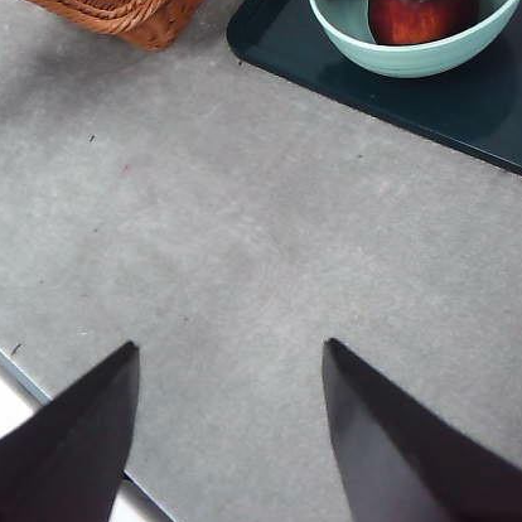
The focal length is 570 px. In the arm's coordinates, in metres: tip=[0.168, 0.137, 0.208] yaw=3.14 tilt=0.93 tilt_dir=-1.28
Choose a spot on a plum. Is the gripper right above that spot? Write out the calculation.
Plum: at (407, 13)
Where the gripper would land: (363, 458)
Gap right in the picture ≈ 0.056 m
Gap up in the picture ≈ 0.220 m
Picture right, in the arm's axes = (cos(yaw), sin(yaw)) = (cos(3.14), sin(3.14)) = (-1.000, 0.002)
Picture up, in the arm's axes = (-sin(yaw), cos(yaw)) = (-0.002, -1.000)
Move = gap right × picture right + gap up × picture up = 0.056 × (-1.000, 0.002) + 0.220 × (-0.002, -1.000) = (-0.056, -0.220) m
Target = tip + move = (0.168, 0.137) + (-0.056, -0.220) = (0.112, -0.083) m
Distance to move = √((-0.056)² + (-0.220)²) = 0.227 m
Lined up (within 0.02 m)? 0.227 ≥ 0.02, so no
